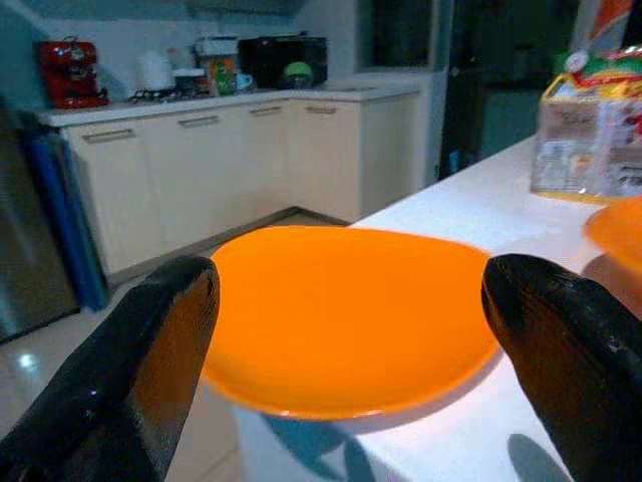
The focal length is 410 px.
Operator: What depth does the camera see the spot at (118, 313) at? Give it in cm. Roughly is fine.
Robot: About 7 centimeters.
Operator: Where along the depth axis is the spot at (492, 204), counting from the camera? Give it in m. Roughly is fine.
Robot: About 0.48 meters.
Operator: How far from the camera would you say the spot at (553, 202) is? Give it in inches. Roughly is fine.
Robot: About 19 inches.
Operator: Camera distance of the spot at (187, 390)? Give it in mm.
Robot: About 81 millimeters.
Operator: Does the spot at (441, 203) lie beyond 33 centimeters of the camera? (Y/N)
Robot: Y.
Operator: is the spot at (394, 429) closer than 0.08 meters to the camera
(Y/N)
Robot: N.
